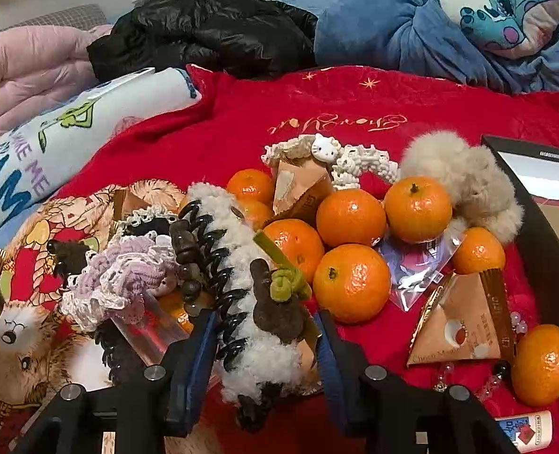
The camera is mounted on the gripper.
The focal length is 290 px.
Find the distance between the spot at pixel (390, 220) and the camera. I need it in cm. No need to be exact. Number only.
15
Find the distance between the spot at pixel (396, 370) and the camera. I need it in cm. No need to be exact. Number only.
12
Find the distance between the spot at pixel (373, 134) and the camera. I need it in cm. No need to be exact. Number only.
32
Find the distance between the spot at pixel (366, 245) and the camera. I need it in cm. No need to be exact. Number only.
15
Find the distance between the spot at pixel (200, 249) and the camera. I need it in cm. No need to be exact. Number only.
13
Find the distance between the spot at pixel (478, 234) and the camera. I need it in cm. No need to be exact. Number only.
15
